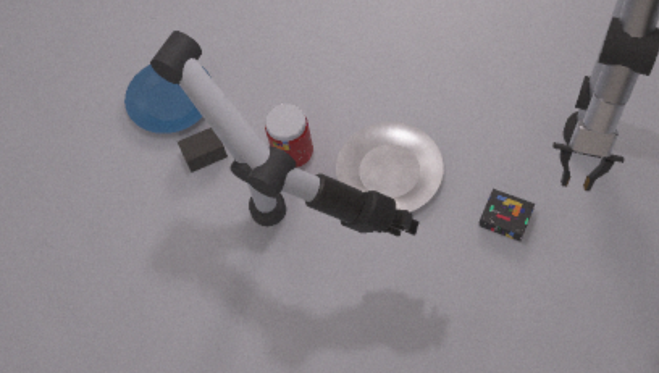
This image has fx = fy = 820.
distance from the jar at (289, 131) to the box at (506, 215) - 0.4 m
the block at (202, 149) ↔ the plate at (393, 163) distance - 0.4 m
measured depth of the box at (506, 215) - 1.5 m
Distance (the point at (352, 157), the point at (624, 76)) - 0.7 m
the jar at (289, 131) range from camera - 1.5 m
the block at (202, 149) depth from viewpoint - 1.6 m
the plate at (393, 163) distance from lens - 1.6 m
